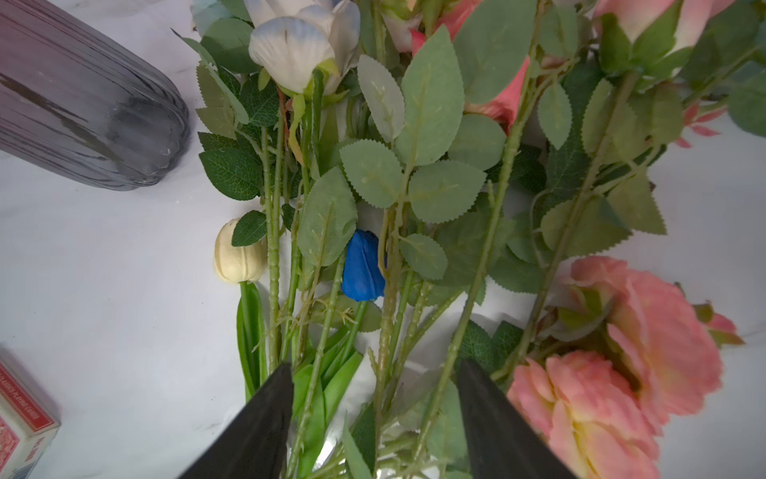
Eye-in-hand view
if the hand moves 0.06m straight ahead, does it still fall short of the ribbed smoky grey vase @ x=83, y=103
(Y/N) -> Y
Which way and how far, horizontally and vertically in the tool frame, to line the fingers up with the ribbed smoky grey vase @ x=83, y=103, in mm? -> 180mm to the left, 79mm up
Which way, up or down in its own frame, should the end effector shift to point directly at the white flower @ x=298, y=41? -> up
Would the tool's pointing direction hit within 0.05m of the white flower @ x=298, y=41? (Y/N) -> N
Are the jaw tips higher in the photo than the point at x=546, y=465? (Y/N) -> Y
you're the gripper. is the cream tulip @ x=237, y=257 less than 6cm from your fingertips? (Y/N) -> N
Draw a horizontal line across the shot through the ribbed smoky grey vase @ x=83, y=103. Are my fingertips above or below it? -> below
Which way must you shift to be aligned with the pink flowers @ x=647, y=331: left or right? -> right
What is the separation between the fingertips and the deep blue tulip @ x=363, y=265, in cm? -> 7.5cm
